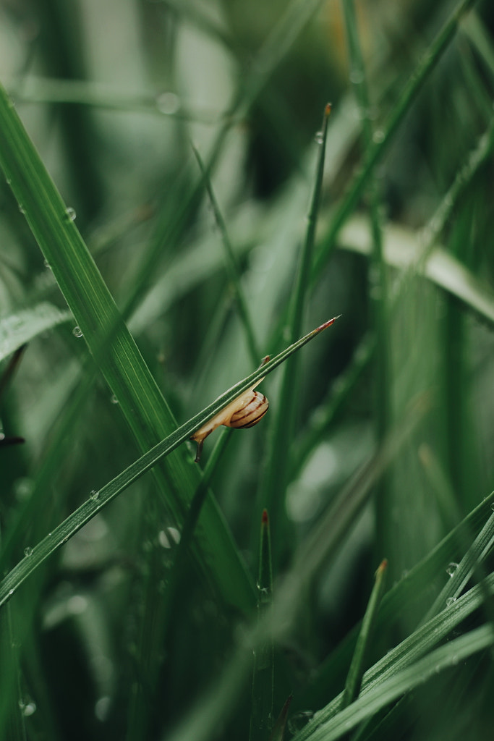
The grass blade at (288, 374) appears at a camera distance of 0.139 meters.
